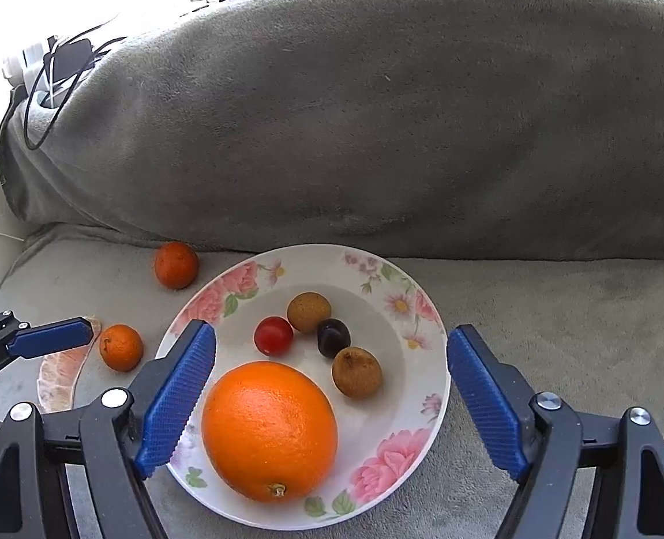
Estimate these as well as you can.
### Of the two, point (586,165) and point (357,184), which is closest to the camera?
Point (586,165).

### Of the two, point (142,157) and point (130,187), which is closest to the camera?
Point (142,157).

### Of the two, point (613,155) and point (503,261), which is closest to the camera?
Point (613,155).

